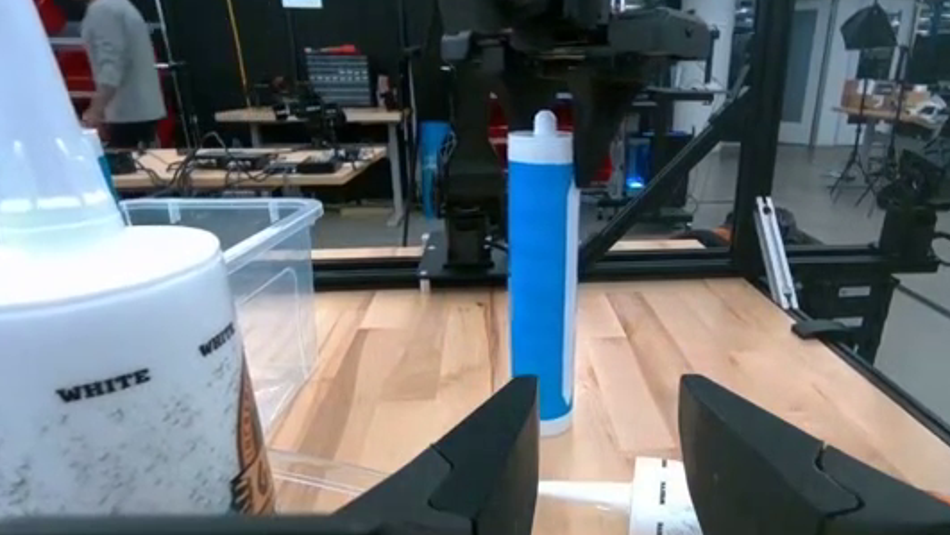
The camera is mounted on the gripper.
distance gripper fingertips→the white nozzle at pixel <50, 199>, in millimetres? 109
